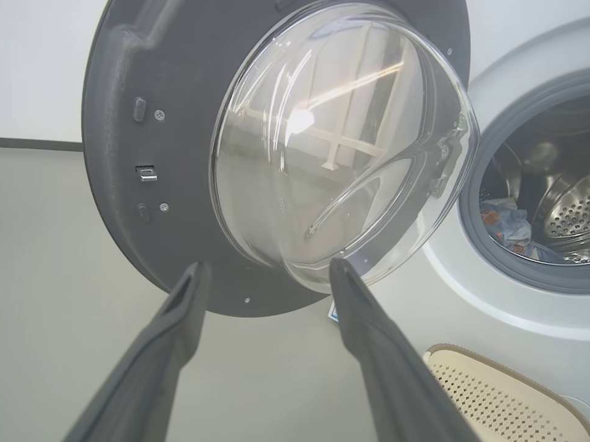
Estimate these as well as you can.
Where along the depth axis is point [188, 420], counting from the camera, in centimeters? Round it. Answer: around 45 cm
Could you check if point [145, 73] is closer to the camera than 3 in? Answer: nope
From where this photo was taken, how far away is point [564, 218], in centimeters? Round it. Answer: around 70 cm
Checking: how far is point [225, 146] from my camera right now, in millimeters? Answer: around 228 mm
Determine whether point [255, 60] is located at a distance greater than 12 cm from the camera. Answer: yep
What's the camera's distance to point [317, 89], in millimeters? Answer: around 238 mm
